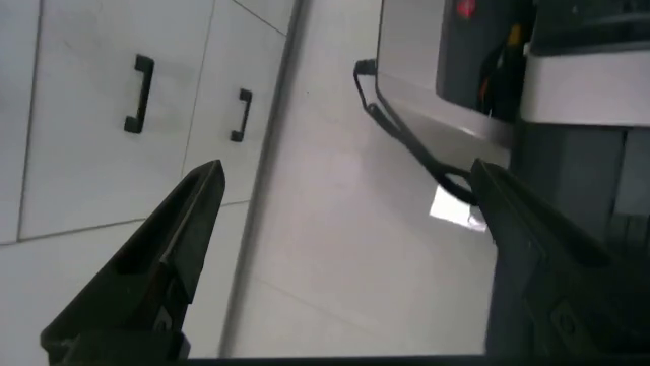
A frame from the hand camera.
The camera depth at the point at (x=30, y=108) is 13.9 inches.
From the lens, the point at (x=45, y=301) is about 16.6 inches away.
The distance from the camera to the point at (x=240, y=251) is 30.8 inches.
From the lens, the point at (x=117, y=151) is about 17.8 inches away.
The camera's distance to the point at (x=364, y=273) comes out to 31.1 inches.
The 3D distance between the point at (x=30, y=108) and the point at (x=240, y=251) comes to 19.8 inches.
